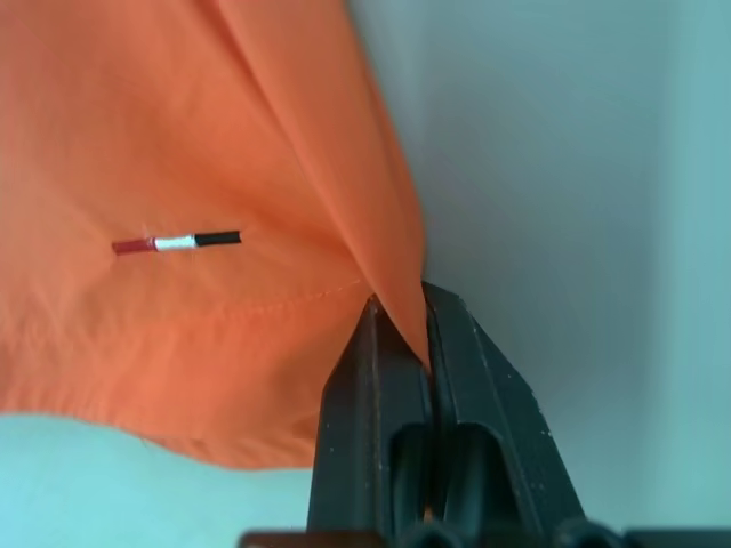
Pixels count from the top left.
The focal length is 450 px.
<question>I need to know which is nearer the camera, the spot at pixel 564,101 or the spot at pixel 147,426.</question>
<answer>spot at pixel 564,101</answer>
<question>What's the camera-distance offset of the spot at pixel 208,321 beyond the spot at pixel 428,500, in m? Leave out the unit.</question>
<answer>0.043</answer>
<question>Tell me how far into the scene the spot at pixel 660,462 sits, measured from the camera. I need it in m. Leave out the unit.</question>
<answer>0.094</answer>
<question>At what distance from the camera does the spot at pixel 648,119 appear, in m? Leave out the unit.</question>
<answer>0.079</answer>
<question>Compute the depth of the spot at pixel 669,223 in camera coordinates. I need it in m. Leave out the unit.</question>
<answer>0.082</answer>
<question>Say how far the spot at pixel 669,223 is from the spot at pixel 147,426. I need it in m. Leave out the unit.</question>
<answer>0.132</answer>
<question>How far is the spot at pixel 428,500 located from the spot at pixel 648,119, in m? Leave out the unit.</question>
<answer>0.075</answer>
